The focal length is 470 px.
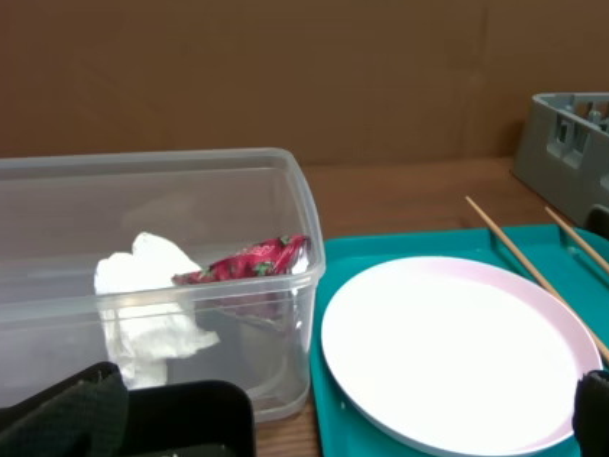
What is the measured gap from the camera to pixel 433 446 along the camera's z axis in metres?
0.248

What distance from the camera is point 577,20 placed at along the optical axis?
22.37 inches

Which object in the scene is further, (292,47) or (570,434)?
(292,47)

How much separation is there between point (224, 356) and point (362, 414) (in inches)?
3.42

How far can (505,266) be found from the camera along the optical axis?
414mm

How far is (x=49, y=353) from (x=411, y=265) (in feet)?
0.855

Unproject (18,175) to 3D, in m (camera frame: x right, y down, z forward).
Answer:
(-0.212, -0.040, 0.372)

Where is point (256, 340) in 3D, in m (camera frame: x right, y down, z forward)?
(-0.025, 0.060, 0.256)

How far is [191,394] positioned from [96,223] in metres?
0.205

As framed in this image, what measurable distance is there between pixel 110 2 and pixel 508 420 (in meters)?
0.539

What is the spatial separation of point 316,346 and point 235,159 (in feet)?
0.526

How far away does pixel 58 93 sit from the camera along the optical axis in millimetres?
558

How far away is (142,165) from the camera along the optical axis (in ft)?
1.249

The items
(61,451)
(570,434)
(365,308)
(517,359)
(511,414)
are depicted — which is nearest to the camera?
(61,451)

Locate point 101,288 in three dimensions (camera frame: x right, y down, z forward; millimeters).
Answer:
(-140, 42, 345)

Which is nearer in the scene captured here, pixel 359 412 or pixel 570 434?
pixel 570 434

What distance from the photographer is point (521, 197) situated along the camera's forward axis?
545 millimetres

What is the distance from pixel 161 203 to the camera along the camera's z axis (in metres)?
0.400

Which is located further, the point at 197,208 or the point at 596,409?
the point at 197,208

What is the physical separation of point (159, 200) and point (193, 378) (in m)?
0.180

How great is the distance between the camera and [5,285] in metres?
0.403

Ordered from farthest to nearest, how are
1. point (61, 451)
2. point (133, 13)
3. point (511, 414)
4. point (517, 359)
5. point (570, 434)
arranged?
point (133, 13) → point (517, 359) → point (511, 414) → point (570, 434) → point (61, 451)

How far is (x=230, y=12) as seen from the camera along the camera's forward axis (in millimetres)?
528
